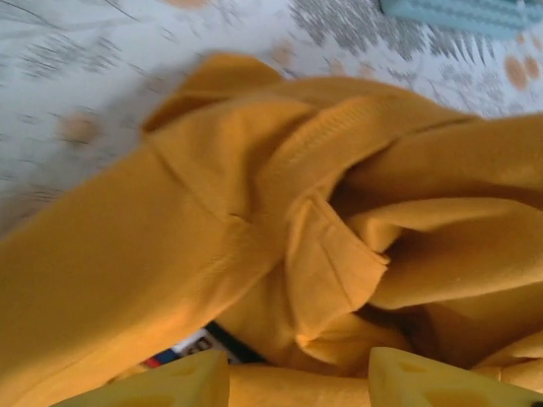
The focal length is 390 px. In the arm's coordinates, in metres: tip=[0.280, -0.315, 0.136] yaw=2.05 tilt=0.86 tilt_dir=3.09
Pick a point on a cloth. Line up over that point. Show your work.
Cloth: pixel (333, 219)
Spot straight below the gripper: (185, 349)
Offset right in the picture ≈ 0.029 m
Offset up in the picture ≈ 0.047 m
Picture right, in the arm's axes = (cos(yaw), sin(yaw)) = (cos(2.05), sin(2.05)) = (-0.461, 0.887)
Picture up, in the arm's axes = (-sin(yaw), cos(yaw)) = (-0.887, -0.461)
Move = offset right × picture right + offset up × picture up = 0.029 × (-0.461, 0.887) + 0.047 × (-0.887, -0.461) = (-0.055, 0.004) m
Target = tip + move = (0.280, -0.315) + (-0.055, 0.004) = (0.225, -0.311) m
Length of the move = √((-0.055)² + 0.004²) = 0.055 m
Lined up to begin with (within 0.02 m)? 0.055 ≥ 0.02, so no
